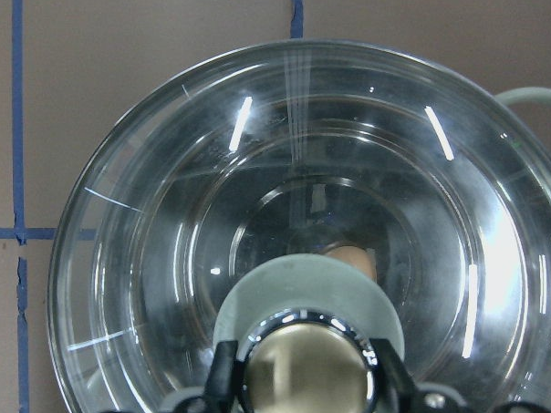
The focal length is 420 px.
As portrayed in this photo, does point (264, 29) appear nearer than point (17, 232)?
Yes

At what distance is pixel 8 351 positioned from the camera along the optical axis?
0.371 meters

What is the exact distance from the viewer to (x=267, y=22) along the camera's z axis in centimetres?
33.7

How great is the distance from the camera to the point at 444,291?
0.871 feet

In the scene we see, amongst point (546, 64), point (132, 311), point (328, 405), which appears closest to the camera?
point (328, 405)

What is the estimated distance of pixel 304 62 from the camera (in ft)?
0.649

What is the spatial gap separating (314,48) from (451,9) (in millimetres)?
191

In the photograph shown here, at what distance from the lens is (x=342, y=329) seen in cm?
13.6

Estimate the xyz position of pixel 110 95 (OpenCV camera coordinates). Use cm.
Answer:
(-13.8, -9.4, 35.4)

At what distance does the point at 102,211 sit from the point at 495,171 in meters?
0.196

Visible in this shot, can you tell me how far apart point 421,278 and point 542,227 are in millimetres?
91

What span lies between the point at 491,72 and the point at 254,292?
0.885 feet

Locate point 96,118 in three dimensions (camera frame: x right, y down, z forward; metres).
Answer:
(-0.152, -0.074, 0.356)

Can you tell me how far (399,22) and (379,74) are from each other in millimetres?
156

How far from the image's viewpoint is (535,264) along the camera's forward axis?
20.9 centimetres

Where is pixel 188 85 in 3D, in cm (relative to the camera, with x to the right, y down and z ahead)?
(-4.0, -5.6, 19.4)

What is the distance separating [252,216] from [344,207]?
64 mm

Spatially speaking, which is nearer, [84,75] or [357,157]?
[357,157]

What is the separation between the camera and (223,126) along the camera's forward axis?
0.750 feet

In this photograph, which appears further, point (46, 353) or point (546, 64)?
point (46, 353)

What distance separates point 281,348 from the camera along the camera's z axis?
0.134m

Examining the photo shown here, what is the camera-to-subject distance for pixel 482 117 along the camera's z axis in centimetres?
19.4

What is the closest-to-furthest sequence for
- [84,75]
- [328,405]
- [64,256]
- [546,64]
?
[328,405]
[64,256]
[546,64]
[84,75]
